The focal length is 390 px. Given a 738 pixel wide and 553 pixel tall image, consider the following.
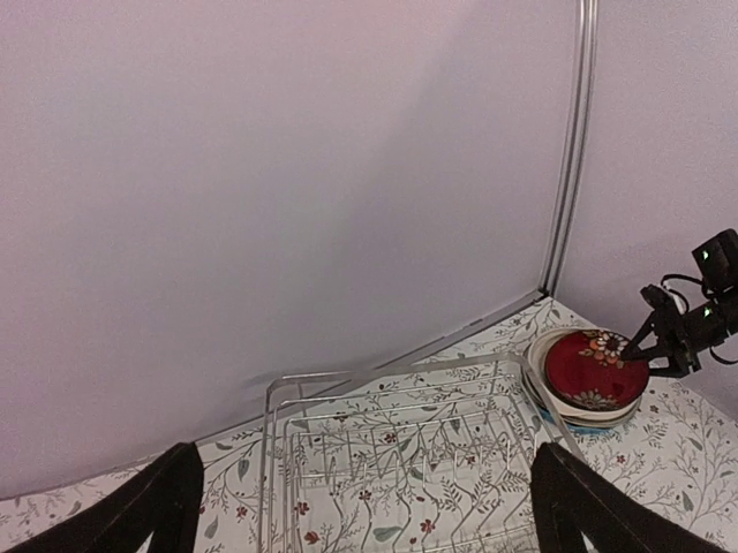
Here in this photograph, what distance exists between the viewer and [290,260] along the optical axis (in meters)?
0.45

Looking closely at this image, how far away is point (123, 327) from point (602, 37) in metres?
0.84

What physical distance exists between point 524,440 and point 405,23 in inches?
21.20

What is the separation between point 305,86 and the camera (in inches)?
14.45

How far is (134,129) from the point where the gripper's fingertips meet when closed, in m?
0.34

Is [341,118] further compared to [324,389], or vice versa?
[324,389]

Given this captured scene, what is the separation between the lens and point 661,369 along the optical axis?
0.43 metres

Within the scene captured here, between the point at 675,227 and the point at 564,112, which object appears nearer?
the point at 675,227

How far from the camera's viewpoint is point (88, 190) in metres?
0.29

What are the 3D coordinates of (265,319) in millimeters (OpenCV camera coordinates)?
(-120, 58, 461)

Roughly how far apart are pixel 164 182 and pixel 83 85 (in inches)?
4.83

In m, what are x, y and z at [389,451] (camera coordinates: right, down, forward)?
(0.030, 0.227, 0.461)

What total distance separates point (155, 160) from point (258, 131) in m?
0.11

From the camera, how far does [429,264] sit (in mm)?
573

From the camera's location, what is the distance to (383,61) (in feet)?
1.30

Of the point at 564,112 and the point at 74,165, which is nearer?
the point at 74,165

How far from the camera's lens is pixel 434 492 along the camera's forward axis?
40.6 centimetres

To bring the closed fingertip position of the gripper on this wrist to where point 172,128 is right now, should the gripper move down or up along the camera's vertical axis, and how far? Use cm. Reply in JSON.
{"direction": "up", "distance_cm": 18.3}

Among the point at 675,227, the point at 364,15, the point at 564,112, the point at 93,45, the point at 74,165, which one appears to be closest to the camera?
the point at 93,45

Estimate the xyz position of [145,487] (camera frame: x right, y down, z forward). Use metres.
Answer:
(-0.047, 0.047, 0.067)

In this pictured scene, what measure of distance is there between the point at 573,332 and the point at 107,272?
0.64 m

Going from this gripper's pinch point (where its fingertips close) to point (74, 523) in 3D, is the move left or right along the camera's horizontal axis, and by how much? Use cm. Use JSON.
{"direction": "left", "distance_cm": 5.6}

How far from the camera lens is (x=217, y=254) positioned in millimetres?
395

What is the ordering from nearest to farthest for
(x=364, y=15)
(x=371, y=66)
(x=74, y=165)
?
(x=74, y=165), (x=364, y=15), (x=371, y=66)

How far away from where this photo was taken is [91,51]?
24.5cm

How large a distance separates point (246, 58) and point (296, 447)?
451 millimetres

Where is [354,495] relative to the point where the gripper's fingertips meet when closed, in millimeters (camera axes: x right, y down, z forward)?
(-13, 209, 312)
